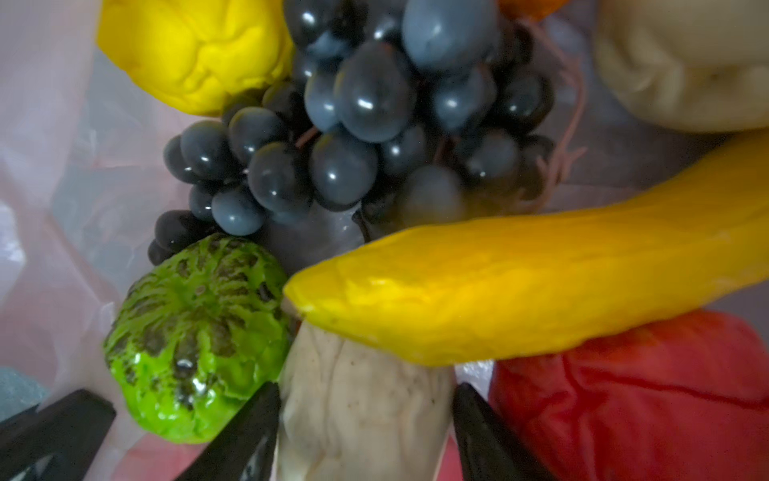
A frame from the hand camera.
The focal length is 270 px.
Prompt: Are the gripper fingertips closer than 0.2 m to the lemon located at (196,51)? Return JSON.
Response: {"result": true}

